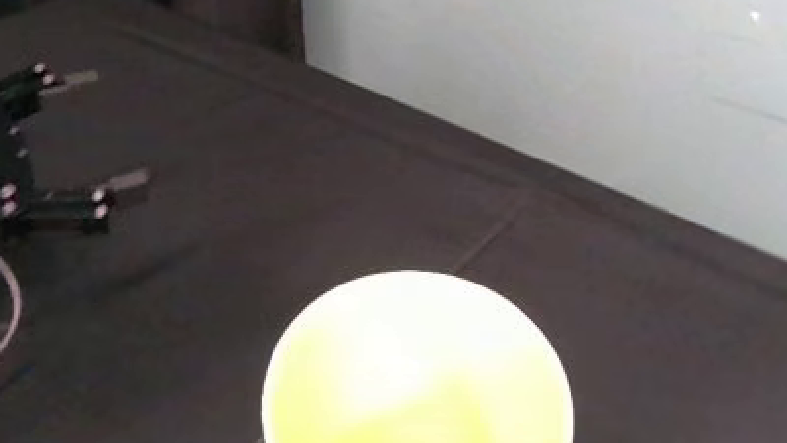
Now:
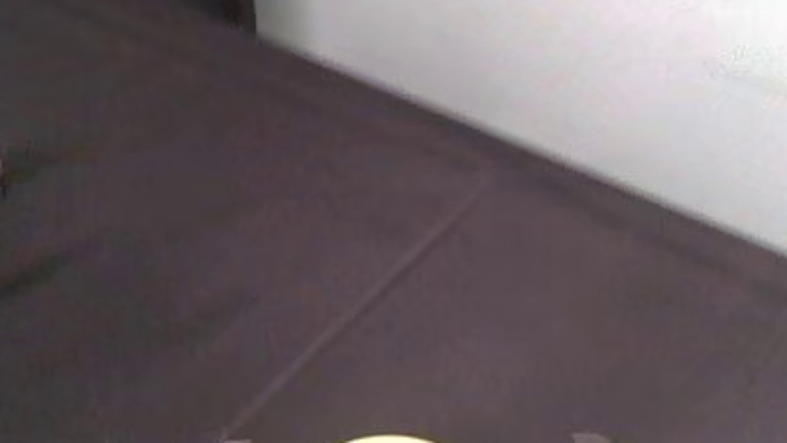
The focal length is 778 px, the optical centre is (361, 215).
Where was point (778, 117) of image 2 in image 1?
[785, 145]
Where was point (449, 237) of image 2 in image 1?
[497, 243]
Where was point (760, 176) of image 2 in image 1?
[770, 198]
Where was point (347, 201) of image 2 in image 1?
[408, 213]
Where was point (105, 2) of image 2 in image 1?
[183, 40]
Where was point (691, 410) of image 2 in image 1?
[704, 383]
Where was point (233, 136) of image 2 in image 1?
[306, 158]
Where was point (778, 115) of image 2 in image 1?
[785, 143]
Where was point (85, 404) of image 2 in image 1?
[203, 373]
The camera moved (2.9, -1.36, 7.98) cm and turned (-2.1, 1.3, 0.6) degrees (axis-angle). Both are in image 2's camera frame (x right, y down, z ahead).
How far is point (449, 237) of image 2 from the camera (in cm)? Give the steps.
In image 1: (497, 243)
Lens distortion: small
Corrected for the turn = (497, 243) rotated by (2.1, -1.3, -0.6) degrees = (479, 213)
Disparity in x = 479 - 449 = 30 px
Pixels from centre = 479 - 361 = 118 px
Depth = (focal length * move right - pixels from centre * move ahead) / disparity = (778 * 2.9 - 118 * 7.98) / 30 = (2256.2 - 941.64) / 30 = 1314.56 / 30 = 43.8 cm
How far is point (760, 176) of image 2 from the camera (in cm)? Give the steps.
In image 1: (770, 198)
Lens distortion: small
Corrected for the turn = (770, 198) rotated by (2.1, -1.3, -0.6) degrees = (748, 166)
Disparity in x = 748 - 760 = -12 px
Pixels from centre = 748 - 361 = 387 px
Depth = (focal length * move right - pixels from centre * move ahead) / disparity = (778 * 2.9 - 387 * 7.98) / (-12) = (2256.2 - 3088.26) / (-12) = -832.06 / (-12) = 69.3 cm
